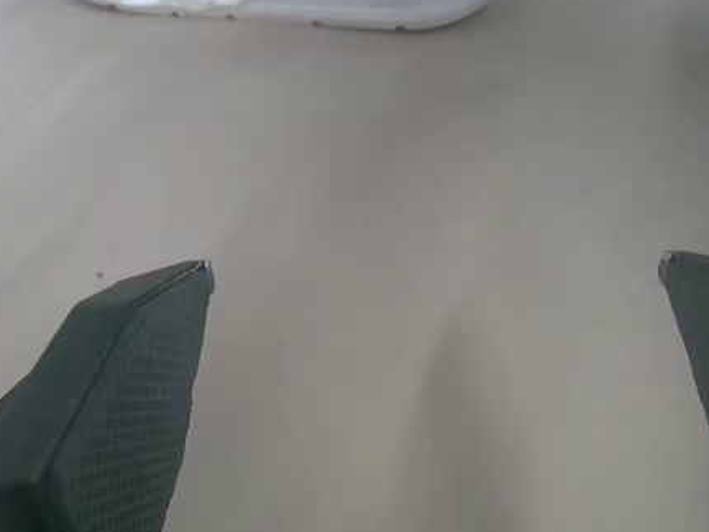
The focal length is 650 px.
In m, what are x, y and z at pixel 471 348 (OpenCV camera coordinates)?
(0.032, 0.022, 0.175)

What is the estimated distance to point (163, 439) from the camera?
81 millimetres

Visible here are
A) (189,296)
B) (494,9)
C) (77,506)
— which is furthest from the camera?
(494,9)

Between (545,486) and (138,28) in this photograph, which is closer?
(545,486)

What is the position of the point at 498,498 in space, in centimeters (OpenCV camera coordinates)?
(3.2, 5.2, 14.5)

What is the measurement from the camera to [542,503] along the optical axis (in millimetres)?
142

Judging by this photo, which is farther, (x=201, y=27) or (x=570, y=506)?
(x=201, y=27)

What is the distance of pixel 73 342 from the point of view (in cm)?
6.9

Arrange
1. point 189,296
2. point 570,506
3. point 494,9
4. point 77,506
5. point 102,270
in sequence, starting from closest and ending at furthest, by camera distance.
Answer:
point 77,506, point 189,296, point 570,506, point 102,270, point 494,9

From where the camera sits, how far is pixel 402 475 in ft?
0.500

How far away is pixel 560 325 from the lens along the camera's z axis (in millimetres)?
176

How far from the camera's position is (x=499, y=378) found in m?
0.167

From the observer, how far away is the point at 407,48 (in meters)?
0.294

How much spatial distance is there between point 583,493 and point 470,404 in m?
0.034

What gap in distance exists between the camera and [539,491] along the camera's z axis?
145 mm

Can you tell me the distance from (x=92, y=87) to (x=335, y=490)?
0.755 feet

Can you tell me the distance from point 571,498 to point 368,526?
0.045m

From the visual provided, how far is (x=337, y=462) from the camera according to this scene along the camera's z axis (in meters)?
0.156

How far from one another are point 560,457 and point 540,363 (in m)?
0.027

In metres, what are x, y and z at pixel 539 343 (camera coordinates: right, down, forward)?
(0.050, 0.021, 0.173)

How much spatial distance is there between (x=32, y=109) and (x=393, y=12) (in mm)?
165

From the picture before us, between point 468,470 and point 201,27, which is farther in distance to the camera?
point 201,27
